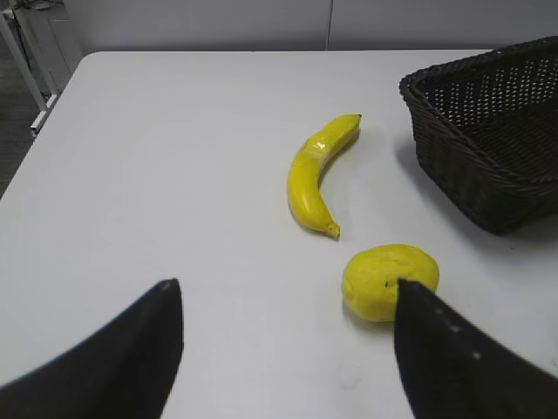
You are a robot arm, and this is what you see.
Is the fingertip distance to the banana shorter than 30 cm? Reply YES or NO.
NO.

